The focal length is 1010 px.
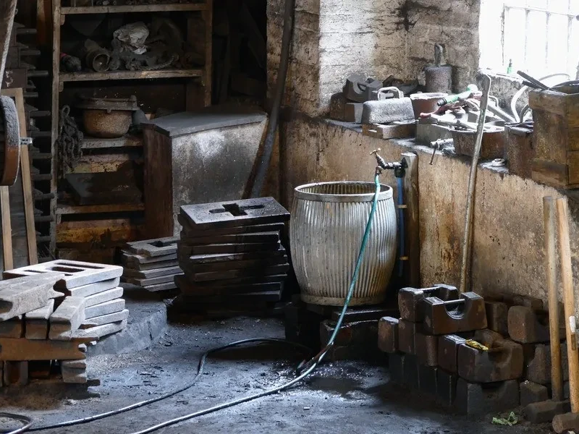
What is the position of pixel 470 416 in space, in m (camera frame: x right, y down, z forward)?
(0.87, 0.95, 4.82)

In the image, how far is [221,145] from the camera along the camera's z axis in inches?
299

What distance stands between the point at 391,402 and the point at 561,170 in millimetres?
1450

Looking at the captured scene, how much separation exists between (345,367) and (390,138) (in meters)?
1.56

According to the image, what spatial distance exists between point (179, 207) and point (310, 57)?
1.47 metres

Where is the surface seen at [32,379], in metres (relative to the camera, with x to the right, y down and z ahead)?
(-1.34, 0.85, 5.33)

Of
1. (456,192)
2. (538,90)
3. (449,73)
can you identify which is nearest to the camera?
(538,90)

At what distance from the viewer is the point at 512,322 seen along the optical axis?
485cm

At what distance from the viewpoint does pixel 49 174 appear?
759cm

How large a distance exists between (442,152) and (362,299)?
0.96 m

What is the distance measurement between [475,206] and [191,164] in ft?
8.79

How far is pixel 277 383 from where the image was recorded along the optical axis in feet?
17.8

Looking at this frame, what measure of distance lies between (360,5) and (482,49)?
37.9 inches

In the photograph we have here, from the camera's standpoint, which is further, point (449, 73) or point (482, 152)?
point (449, 73)

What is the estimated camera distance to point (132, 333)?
5.97 m

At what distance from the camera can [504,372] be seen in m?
4.80

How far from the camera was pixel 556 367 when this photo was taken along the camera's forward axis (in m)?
4.62

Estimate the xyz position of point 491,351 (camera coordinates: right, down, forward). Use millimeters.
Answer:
(953, 635, 4777)

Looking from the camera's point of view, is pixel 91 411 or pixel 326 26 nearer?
pixel 91 411

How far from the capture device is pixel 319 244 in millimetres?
5733

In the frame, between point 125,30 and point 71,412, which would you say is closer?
point 71,412

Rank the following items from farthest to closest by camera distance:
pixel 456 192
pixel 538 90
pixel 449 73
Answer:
pixel 449 73, pixel 456 192, pixel 538 90

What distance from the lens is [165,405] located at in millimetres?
5118
